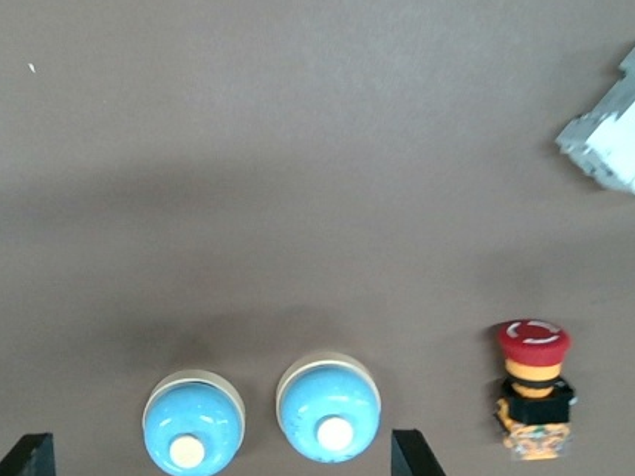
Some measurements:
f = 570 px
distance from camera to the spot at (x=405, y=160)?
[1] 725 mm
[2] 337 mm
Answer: 2
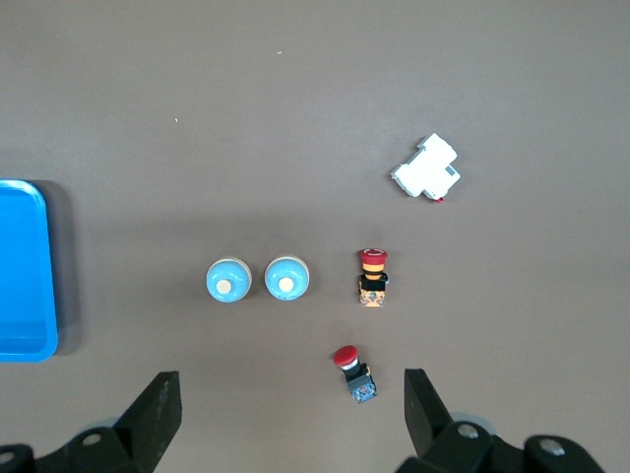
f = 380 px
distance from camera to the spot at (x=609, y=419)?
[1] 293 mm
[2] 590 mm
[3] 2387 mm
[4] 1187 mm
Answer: 2
